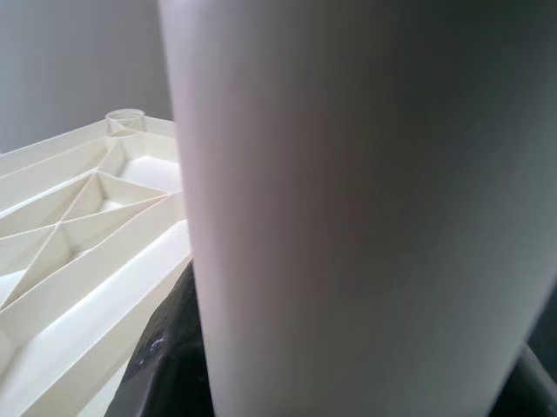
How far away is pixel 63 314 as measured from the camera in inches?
9.90

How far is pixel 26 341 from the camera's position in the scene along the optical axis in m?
0.230

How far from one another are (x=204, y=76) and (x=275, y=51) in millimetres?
12

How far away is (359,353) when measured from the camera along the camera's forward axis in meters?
0.057

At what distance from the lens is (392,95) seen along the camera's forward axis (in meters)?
0.044

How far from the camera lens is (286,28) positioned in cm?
4.4

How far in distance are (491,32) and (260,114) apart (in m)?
0.029

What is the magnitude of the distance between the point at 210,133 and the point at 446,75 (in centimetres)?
3.3

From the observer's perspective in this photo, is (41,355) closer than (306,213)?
No

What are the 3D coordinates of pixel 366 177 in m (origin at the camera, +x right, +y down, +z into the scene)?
(0.012, -0.004, 0.047)

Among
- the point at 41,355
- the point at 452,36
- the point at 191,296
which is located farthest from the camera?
the point at 41,355

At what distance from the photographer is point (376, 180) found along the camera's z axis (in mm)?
47

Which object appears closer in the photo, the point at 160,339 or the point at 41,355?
the point at 160,339

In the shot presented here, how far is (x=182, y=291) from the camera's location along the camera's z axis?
67mm

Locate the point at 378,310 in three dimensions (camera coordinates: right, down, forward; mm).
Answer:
(15, 16, 54)

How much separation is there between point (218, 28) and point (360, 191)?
1.13 inches

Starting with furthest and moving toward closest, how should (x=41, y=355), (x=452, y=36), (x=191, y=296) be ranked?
(x=41, y=355) → (x=191, y=296) → (x=452, y=36)

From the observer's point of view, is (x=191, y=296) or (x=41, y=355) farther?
(x=41, y=355)

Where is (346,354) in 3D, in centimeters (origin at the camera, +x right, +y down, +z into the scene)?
(1.1, 2.4, 5.7)

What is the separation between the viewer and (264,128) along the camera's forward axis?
4.8 cm

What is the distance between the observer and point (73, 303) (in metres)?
0.258

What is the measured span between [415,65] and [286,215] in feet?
0.084
